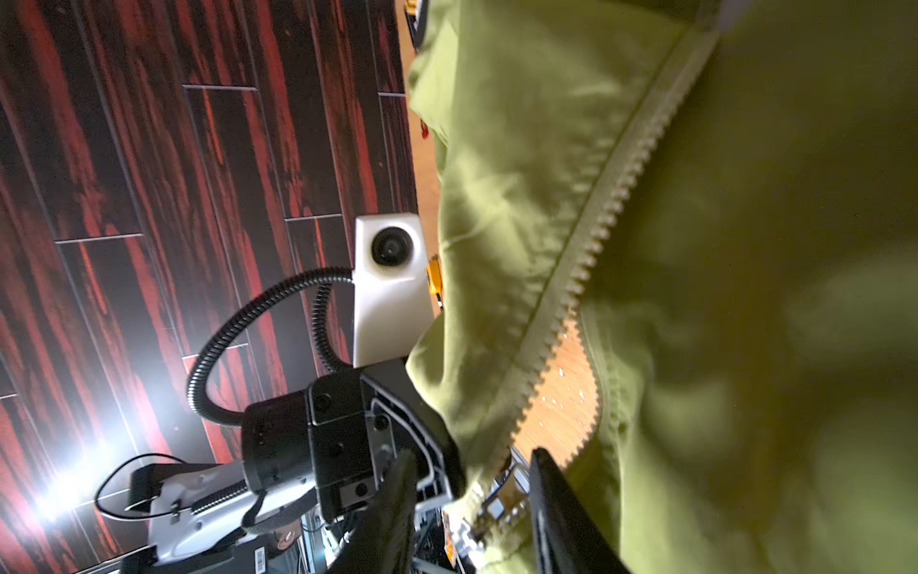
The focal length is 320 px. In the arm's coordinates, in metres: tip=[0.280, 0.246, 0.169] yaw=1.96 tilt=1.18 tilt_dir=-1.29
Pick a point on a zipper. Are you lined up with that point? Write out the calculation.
Zipper: pixel (595, 233)
Where the gripper would land if lowered straight down: (464, 466)
Gap right in the image: about 0.002 m
Gap up in the image: about 0.062 m
Image right, in the arm's axes = (cos(yaw), sin(yaw)) = (cos(1.96), sin(1.96)) = (-0.379, 0.925)
Image up, in the arm's axes = (-sin(yaw), cos(yaw)) = (-0.925, -0.379)
Move = gap right * image right + gap up * image up = 0.002 * (-0.379, 0.925) + 0.062 * (-0.925, -0.379) = (-0.058, -0.022) m
Goal = tip + move = (0.280, 0.246) + (-0.058, -0.022) = (0.222, 0.224) m
Distance to move = sqrt((-0.058)^2 + (-0.022)^2) = 0.062 m
Lined up (within 0.02 m)? 0.062 >= 0.02, so no
